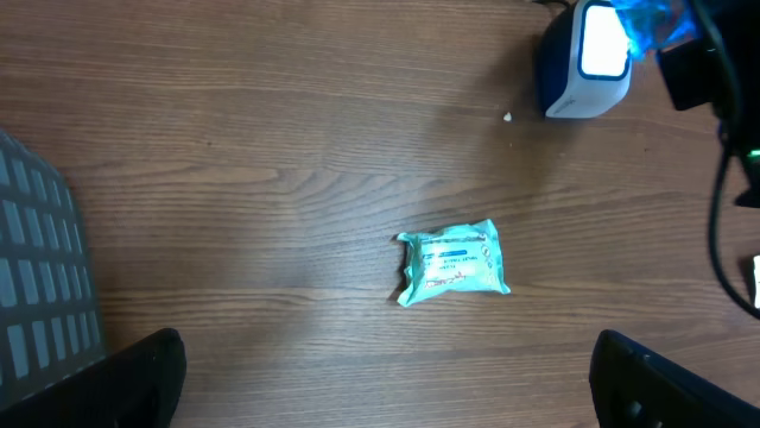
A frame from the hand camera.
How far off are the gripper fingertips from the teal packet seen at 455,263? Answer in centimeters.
My estimate: 30.6 cm.
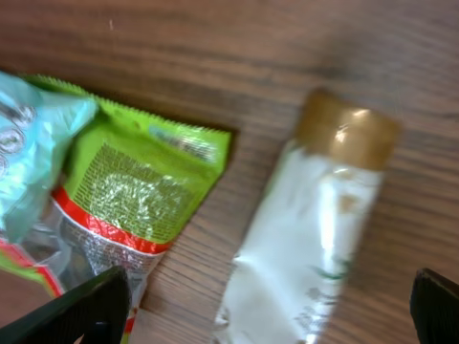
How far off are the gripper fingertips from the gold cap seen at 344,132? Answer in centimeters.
My estimate: 7.7 cm.
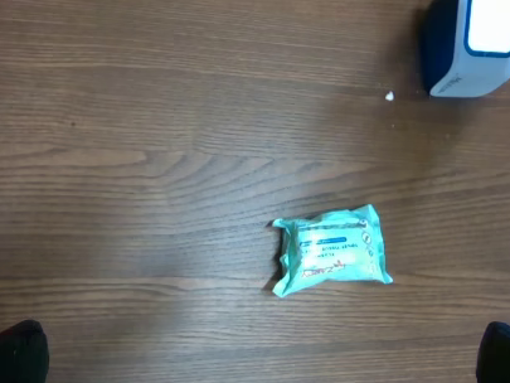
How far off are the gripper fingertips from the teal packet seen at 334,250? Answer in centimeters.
My estimate: 30.6 cm.
